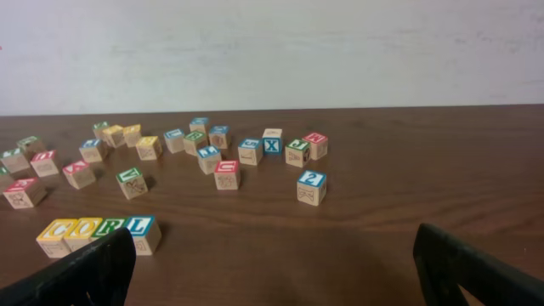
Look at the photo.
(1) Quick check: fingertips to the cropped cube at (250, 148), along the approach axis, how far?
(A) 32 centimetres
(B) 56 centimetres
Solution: A
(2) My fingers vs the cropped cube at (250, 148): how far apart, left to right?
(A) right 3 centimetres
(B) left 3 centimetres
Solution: B
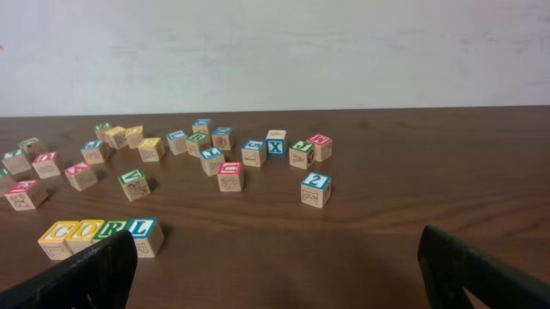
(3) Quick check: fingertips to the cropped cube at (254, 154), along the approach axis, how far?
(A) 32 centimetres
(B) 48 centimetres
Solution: A
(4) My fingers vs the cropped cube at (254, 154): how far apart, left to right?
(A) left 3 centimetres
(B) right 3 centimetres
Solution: A
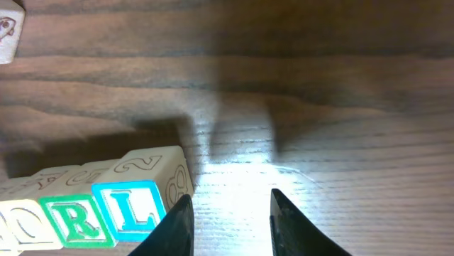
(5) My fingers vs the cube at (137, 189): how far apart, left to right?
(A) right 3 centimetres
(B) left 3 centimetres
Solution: B
